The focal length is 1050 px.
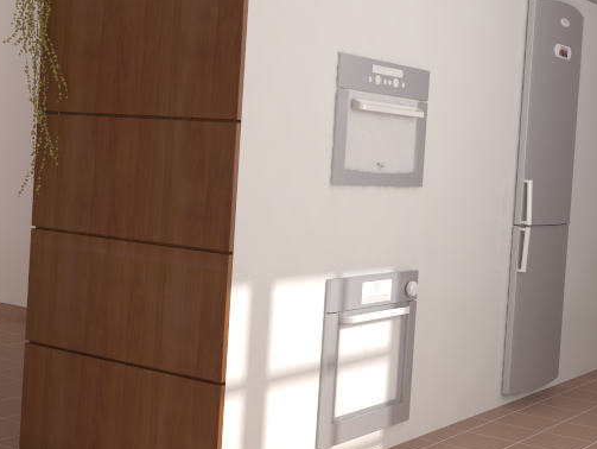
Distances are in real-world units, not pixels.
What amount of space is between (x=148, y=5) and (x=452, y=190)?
5.10 ft

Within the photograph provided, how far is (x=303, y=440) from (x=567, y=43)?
8.13 ft

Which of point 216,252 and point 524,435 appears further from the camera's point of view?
point 524,435

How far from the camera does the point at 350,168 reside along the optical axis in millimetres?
3691

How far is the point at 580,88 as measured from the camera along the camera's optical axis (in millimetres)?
5356

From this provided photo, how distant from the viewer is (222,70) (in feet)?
10.6

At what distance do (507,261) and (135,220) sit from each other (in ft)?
6.64

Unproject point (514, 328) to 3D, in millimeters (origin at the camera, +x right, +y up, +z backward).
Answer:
(1002, -482, -4843)

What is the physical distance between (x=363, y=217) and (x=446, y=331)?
848mm

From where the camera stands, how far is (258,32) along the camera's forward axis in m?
3.23

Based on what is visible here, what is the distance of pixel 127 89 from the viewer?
346cm

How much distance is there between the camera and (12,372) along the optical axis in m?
5.10

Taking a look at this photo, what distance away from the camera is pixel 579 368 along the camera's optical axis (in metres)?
5.67

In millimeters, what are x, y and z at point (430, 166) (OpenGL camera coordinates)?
(524, 229, -4156)

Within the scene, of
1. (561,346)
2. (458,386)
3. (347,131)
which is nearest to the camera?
(347,131)

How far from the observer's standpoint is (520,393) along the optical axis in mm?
5053

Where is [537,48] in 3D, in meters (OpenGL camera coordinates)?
(1.10, 0.81, -4.77)

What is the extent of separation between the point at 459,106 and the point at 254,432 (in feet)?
5.50

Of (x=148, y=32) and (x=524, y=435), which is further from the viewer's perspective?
(x=524, y=435)

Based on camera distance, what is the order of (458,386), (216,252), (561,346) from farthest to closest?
(561,346) → (458,386) → (216,252)

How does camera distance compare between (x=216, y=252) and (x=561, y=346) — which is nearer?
(x=216, y=252)

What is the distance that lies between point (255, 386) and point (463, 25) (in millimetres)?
1800

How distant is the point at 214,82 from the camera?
3244mm
